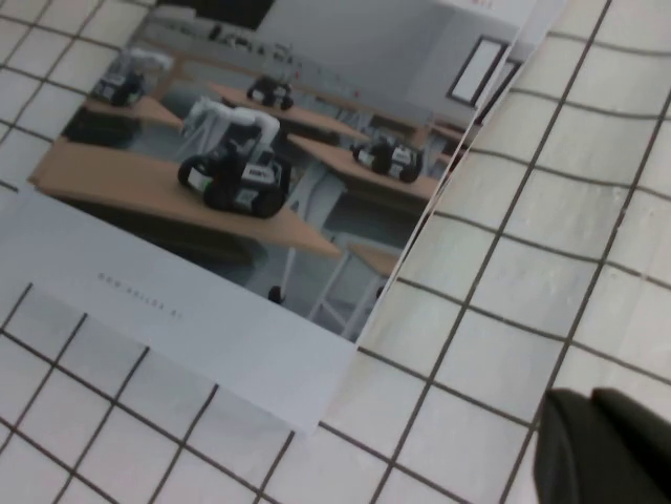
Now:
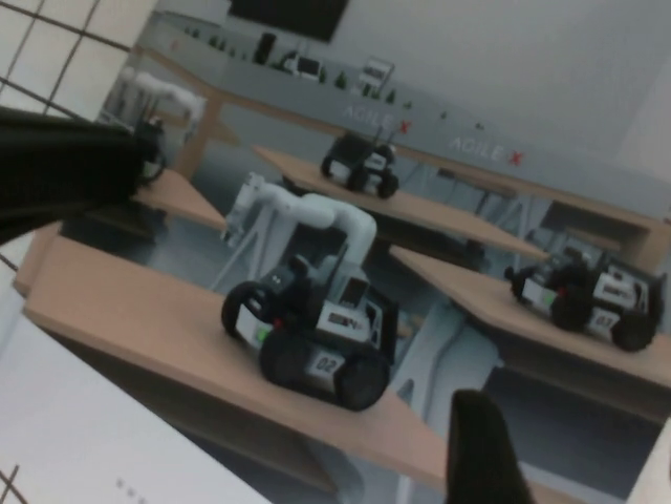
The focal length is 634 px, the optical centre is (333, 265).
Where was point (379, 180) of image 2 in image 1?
[281, 101]
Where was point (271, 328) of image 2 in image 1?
[211, 179]
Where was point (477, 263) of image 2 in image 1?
[335, 142]
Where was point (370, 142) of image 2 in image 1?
[277, 81]
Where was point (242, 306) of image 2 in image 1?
[192, 168]
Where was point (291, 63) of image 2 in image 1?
[231, 40]
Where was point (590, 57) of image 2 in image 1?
[394, 49]
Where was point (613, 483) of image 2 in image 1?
[398, 242]
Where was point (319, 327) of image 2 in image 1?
[243, 177]
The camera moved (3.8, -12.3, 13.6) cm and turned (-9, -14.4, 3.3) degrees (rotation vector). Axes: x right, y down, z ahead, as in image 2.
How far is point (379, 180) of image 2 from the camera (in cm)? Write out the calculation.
In image 1: (281, 101)
Lens distortion: small
Without the rotation = (281, 101) rotated by (9, 14.4, -3.3) degrees = (430, -14)
Parallax in y = -14 − 180 = -194 px
Pixels from centre = -14 − 265 = -279 px
Depth = (focal length × move down − pixels from centre × move ahead) ÷ parallax = (634 × (-12.3) − (-279) × 13.6) ÷ (-194) = (-7798.2 − (-3794.4)) ÷ (-194) = -4003.8 ÷ (-194) = 20.6 cm
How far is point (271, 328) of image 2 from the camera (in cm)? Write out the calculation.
In image 1: (211, 179)
Lens distortion: small
Without the rotation = (211, 179) rotated by (9, 14.4, -3.3) degrees = (363, 79)
Parallax in y = 79 − 328 = -249 px
Pixels from centre = 79 − 265 = -186 px
Depth = (focal length × move down − pixels from centre × move ahead) ÷ parallax = (634 × (-12.3) − (-186) × 13.6) ÷ (-249) = (-7798.2 − (-2529.6)) ÷ (-249) = -5268.6 ÷ (-249) = 21.2 cm
